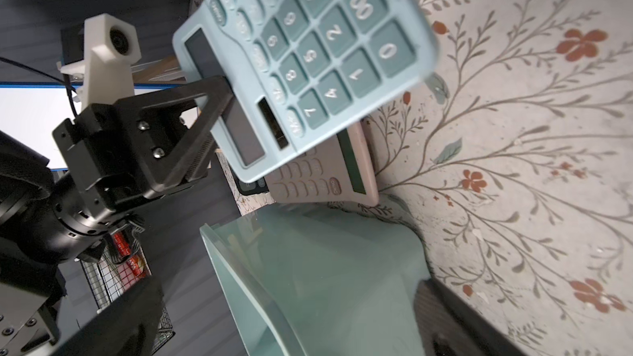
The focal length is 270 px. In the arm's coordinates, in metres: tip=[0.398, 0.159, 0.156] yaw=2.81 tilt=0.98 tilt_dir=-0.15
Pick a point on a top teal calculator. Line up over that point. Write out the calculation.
Top teal calculator: at (309, 25)
Going straight down, the gripper lands at: (496, 142)
Gap right in the image ≈ -0.076 m
Gap up in the image ≈ 0.059 m
Image right, in the arm's axes = (cos(yaw), sin(yaw)) = (cos(2.81), sin(2.81)) = (-0.946, 0.326)
Image up, in the arm's axes = (-sin(yaw), cos(yaw)) = (-0.326, -0.946)
Move = gap right * image right + gap up * image up = -0.076 * (-0.946, 0.326) + 0.059 * (-0.326, -0.946) = (0.053, -0.081) m
New position = tip + move = (0.398, 0.159) + (0.053, -0.081) = (0.451, 0.078) m
Distance to move = sqrt(0.053^2 + (-0.081)^2) = 0.097 m
Lined up already (within 0.02 m)? 0.097 >= 0.02, so no
